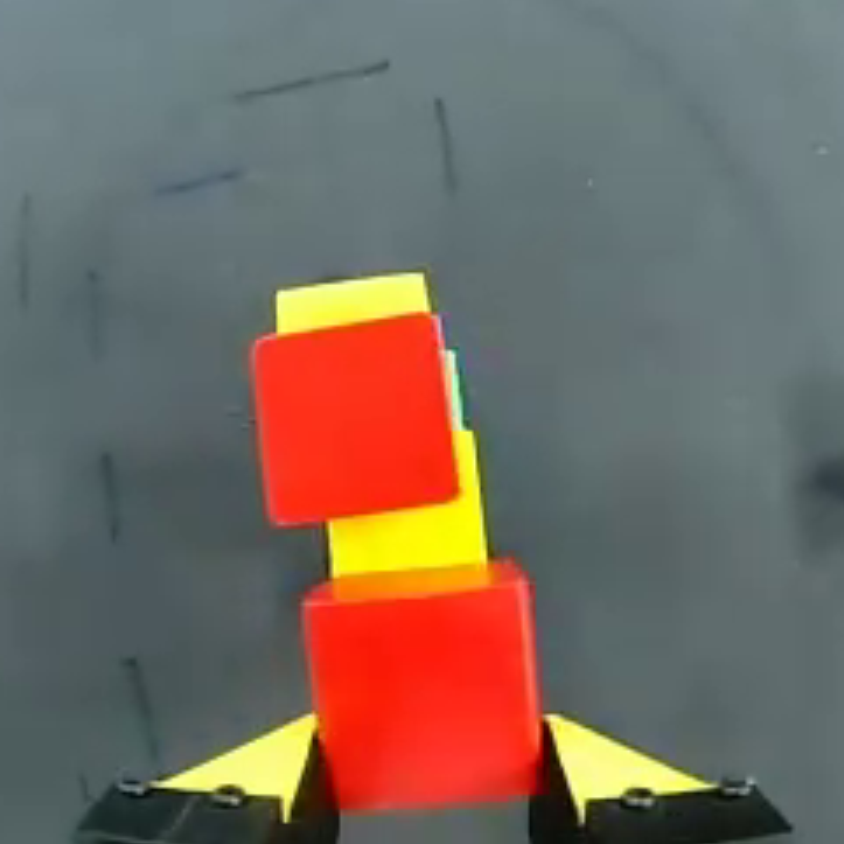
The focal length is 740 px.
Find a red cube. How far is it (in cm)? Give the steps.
Position in the image: (422, 688)
Opposite edges: (315, 700), (538, 677)
Span in the image = sqrt((538 - 315)**2 + (700 - 677)**2) = 224 px
Real span ~ 3.1 cm
Distance = focal length * real span / span in the image = 740 * 3.1 / 224 = 10.2 cm
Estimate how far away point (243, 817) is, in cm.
7.2
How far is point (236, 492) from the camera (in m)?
0.232
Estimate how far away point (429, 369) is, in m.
0.113
